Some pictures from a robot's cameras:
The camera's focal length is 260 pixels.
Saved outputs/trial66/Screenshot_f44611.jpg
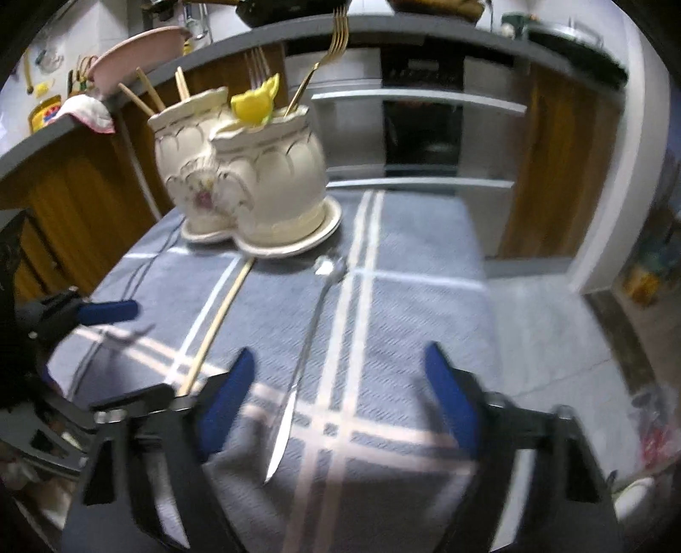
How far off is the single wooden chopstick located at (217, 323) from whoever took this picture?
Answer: Around 18.3 centimeters.
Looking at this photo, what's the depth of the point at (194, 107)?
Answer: Estimated at 15.5 centimeters.
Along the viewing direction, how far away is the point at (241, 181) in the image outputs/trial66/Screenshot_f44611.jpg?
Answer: Approximately 16.0 centimeters.
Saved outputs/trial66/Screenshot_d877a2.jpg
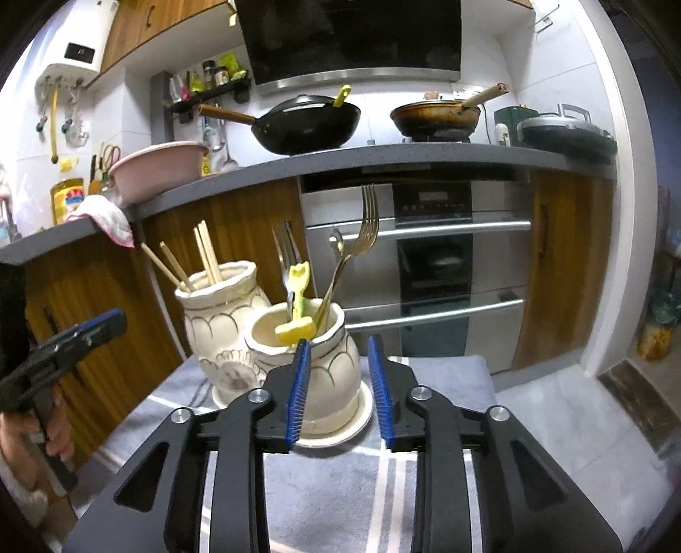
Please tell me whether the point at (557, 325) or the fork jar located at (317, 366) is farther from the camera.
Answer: The more distant is the point at (557, 325).
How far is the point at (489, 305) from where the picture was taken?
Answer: That's 59.4 centimeters.
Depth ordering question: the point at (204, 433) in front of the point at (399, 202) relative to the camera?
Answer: Yes
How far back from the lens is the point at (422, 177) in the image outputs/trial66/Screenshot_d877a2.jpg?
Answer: The depth is 54.3 centimeters.
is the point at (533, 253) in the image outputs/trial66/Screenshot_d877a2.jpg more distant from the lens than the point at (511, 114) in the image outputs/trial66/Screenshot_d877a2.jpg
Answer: No
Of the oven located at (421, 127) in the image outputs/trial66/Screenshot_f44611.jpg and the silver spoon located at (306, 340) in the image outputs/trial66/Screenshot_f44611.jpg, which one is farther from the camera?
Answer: The oven is the farther one.
